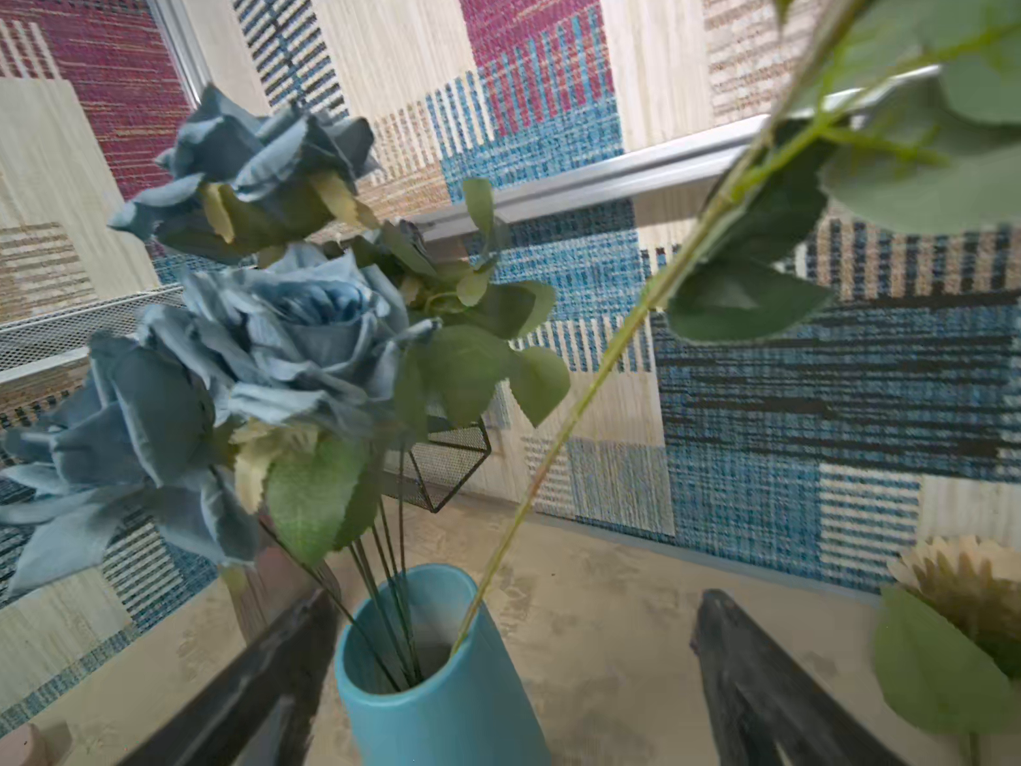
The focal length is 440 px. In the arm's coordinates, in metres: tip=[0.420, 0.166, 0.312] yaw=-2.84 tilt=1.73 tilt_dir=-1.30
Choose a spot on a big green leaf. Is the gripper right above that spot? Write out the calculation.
Big green leaf: at (944, 686)
Going straight down, the gripper lands: below the picture
Error right in the picture ≈ 0.251 m
Error up in the picture ≈ 0.160 m
Picture right, in the arm's axes = (cos(yaw), sin(yaw)) = (cos(-2.84), sin(-2.84)) = (-0.955, -0.297)
Picture up, in the arm's axes = (-sin(yaw), cos(yaw)) = (0.297, -0.955)
Move = error right * picture right + error up * picture up = 0.251 * (-0.955, -0.297) + 0.160 * (0.297, -0.955) = (-0.192, -0.227) m
Target = tip + move = (0.420, 0.166) + (-0.192, -0.227) = (0.228, -0.061) m
Distance to move = sqrt((-0.192)^2 + (-0.227)^2) = 0.297 m
Lined up (within 0.02 m)? 0.297 >= 0.02, so no
